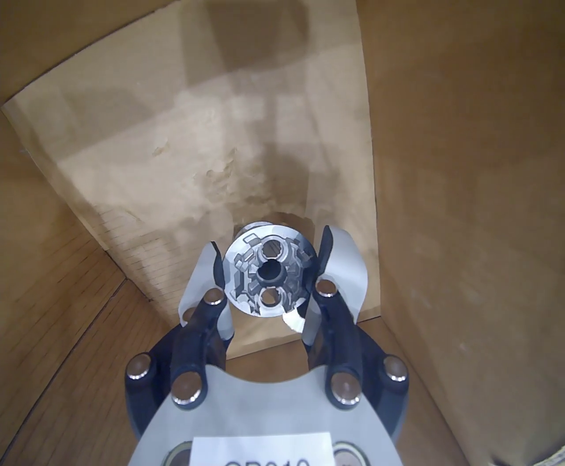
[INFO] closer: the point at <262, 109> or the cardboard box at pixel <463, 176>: The cardboard box at pixel <463, 176>.
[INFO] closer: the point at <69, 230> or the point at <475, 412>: The point at <475, 412>.
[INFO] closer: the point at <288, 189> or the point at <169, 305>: The point at <288, 189>.
